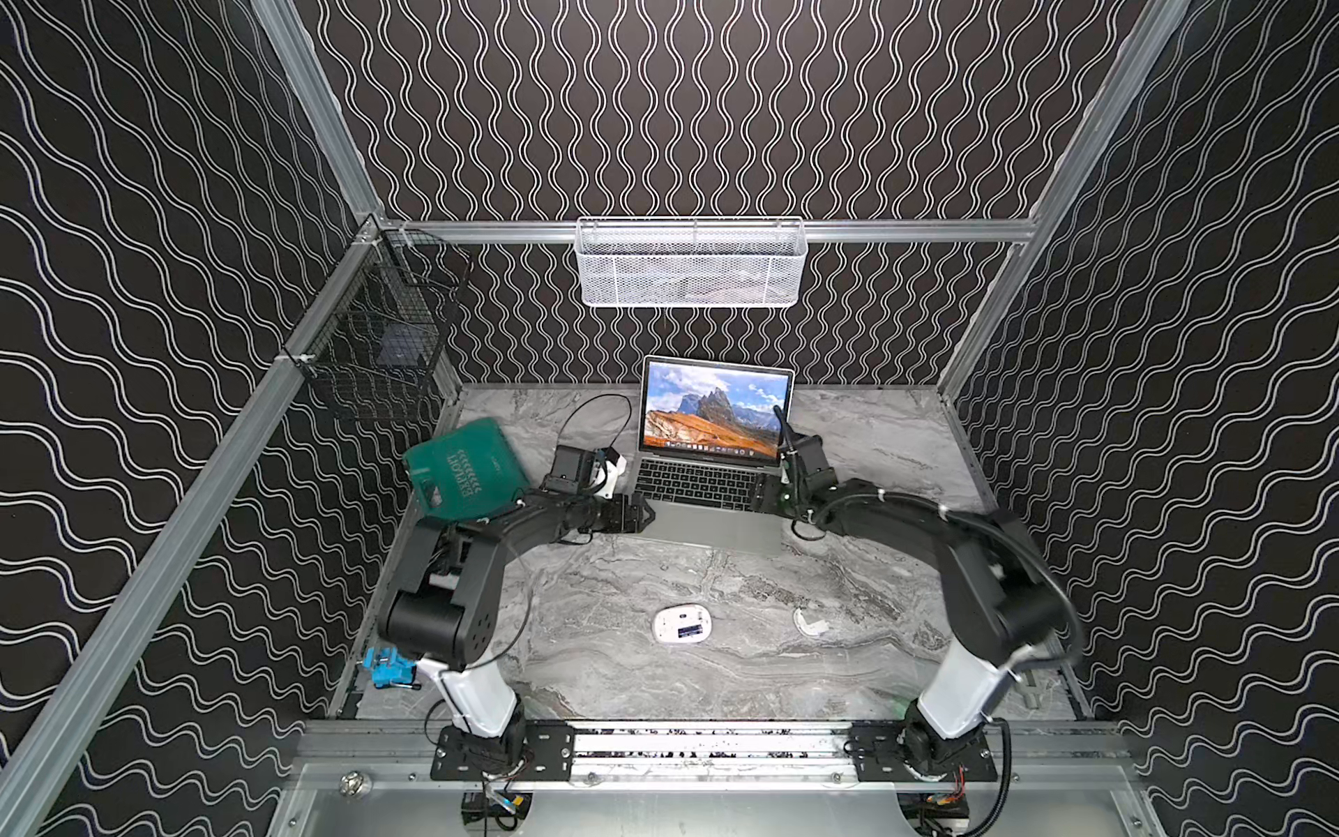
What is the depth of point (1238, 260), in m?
0.609
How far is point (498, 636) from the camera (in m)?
0.869
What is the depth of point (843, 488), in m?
0.718
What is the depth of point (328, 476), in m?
0.829
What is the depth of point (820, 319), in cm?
113.4
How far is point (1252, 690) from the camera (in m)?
0.590
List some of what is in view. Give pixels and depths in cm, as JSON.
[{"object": "black wire basket", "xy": [384, 327], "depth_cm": 99.8}, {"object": "white wire mesh basket", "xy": [621, 263], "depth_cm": 104.8}]
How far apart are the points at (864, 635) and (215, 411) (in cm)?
97.0
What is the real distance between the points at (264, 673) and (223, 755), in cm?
10.0
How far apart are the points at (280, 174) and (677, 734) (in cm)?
99.1
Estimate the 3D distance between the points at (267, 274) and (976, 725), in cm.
108.5
